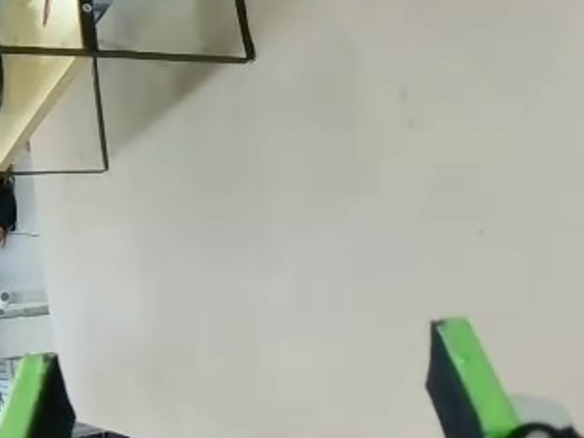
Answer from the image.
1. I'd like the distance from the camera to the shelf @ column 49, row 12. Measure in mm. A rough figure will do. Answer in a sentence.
The shelf @ column 49, row 12 sits about 519mm away.
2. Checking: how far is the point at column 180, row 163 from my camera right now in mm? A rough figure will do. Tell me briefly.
Depth: 726mm.
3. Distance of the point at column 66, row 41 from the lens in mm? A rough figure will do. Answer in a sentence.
I'd estimate 493mm.
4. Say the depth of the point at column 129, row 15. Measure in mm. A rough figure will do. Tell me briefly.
818mm or so.
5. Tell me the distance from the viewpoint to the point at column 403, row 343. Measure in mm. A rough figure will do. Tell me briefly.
Depth: 478mm.
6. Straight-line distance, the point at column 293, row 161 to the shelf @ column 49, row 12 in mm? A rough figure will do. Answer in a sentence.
I get 239mm.
